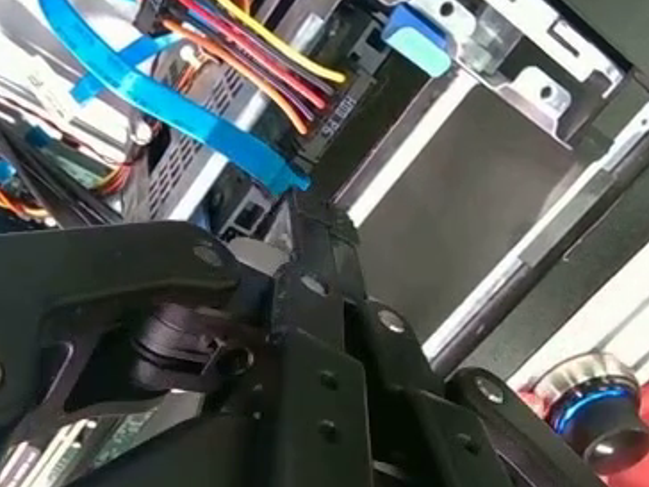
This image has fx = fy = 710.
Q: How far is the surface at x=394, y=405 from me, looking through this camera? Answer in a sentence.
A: The z-distance from the camera to the surface at x=394, y=405 is 10.7 centimeters.
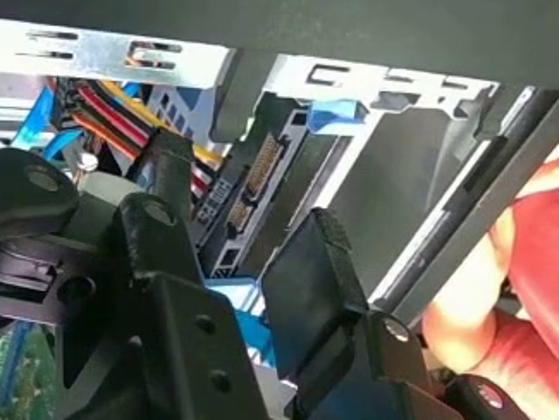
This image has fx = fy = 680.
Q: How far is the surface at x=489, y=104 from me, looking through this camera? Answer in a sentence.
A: The z-distance from the camera to the surface at x=489, y=104 is 21.2 centimeters.
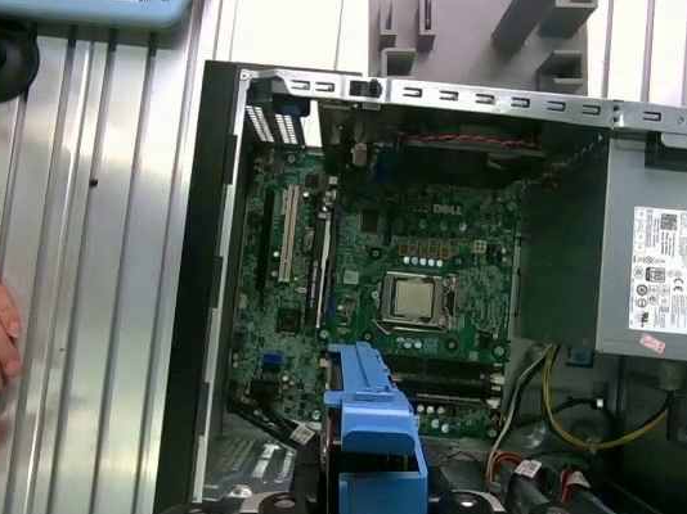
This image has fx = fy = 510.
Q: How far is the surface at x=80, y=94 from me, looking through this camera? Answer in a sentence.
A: The z-distance from the camera to the surface at x=80, y=94 is 49.3 centimeters.
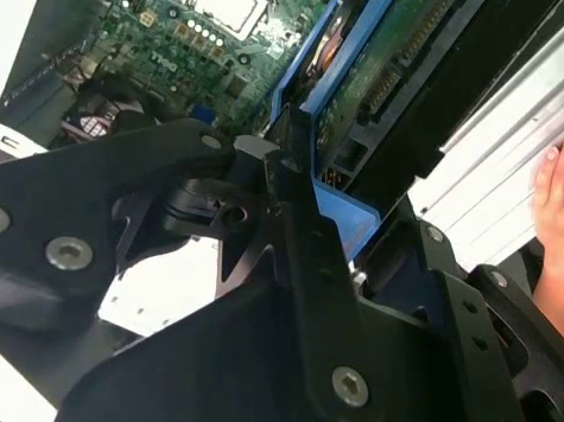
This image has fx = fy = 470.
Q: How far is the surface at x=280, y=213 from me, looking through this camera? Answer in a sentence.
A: The z-distance from the camera to the surface at x=280, y=213 is 9.5 centimeters.
